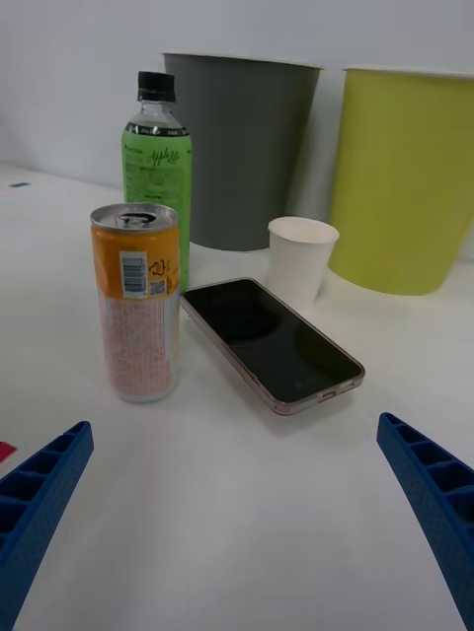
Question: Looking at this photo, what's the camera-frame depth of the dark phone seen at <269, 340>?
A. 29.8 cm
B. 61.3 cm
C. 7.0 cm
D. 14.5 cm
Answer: A

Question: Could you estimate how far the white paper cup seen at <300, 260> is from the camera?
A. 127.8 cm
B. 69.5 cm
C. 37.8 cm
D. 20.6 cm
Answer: C

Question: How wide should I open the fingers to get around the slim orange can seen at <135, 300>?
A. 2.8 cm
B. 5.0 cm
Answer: B

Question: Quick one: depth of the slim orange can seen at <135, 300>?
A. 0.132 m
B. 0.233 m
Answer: B

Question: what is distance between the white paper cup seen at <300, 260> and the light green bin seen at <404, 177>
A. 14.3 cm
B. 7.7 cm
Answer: A

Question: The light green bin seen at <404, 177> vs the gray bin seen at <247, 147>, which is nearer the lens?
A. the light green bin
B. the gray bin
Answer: A

